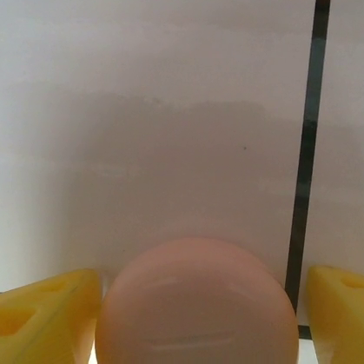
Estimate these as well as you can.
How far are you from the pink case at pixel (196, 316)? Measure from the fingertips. The gap between the jaw tips and the pink case at pixel (196, 316) is about 1.8 cm.
